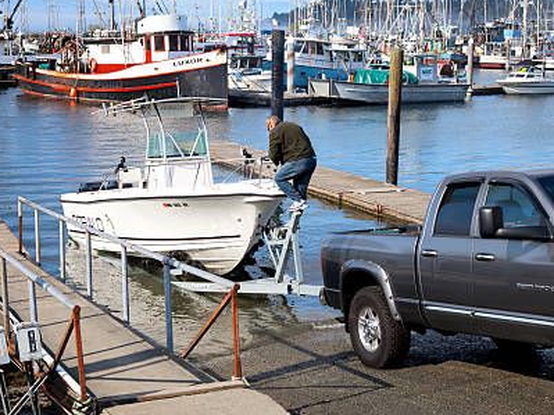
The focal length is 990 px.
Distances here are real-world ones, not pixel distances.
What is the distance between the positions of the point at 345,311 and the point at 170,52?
5471 cm

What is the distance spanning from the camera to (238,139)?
50.1 metres

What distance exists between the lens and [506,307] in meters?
8.10

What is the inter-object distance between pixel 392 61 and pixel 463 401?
62.4 ft

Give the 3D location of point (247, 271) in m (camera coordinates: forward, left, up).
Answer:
(18.17, 0.53, -1.17)

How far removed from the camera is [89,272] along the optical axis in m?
12.8

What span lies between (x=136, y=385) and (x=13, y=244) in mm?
9022

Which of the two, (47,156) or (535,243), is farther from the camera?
(47,156)

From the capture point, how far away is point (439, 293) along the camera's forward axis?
346 inches

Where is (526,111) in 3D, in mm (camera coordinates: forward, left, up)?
(70588, -17874, 6851)

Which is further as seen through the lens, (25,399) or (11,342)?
(11,342)

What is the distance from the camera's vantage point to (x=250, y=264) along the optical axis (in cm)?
1880

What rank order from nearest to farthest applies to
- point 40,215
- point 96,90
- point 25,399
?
point 25,399, point 40,215, point 96,90

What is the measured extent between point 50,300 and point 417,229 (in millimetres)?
5288

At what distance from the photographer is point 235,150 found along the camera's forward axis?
1326 inches

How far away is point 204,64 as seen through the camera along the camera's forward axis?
2324 inches

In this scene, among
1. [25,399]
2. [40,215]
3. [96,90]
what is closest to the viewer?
[25,399]

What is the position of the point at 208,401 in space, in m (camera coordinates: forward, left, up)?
(8.11, 0.55, -1.58)

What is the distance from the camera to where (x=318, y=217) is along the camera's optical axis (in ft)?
75.3

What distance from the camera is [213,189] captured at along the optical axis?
653 inches

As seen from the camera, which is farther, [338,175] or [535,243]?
[338,175]

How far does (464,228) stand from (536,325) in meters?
1.21

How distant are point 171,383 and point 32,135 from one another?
146ft
